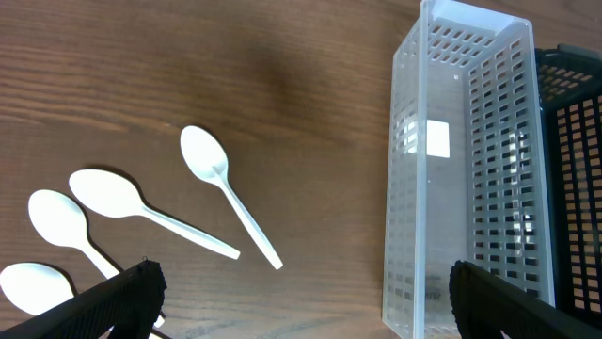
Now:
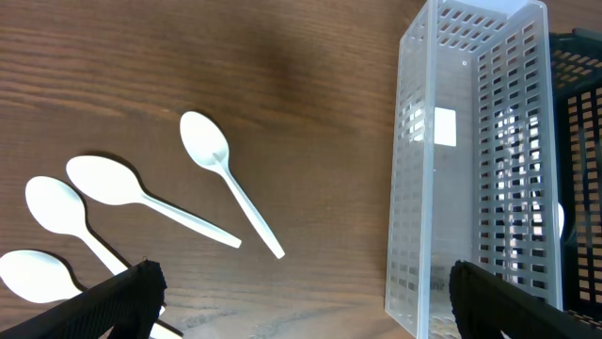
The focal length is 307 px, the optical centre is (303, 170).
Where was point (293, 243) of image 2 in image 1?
[290, 254]
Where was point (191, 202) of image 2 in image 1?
[191, 215]
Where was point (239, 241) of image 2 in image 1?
[237, 252]
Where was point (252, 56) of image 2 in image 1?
[250, 72]
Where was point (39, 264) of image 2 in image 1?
[41, 276]
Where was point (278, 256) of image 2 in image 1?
[277, 267]
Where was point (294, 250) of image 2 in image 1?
[292, 260]
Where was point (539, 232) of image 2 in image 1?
[531, 241]
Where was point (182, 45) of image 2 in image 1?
[182, 62]
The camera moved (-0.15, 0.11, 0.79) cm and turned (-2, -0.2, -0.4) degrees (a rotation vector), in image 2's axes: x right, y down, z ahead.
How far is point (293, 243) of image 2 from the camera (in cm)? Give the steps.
Match in image 1: (290, 254)
Lens distortion: small
Corrected for the turn = (290, 254) rotated by (2, 0.2, 0.4) degrees = (291, 242)
Parallax in x = 291 − 293 = -2 px, too small to triangulate
Depth ≈ 31.1 cm
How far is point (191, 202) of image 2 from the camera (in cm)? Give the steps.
Match in image 1: (191, 215)
Lens distortion: small
Corrected for the turn = (191, 215) rotated by (2, 0.2, 0.4) degrees = (192, 203)
Parallax in x = 192 − 191 = 1 px, too small to triangulate
Depth ≈ 29.8 cm
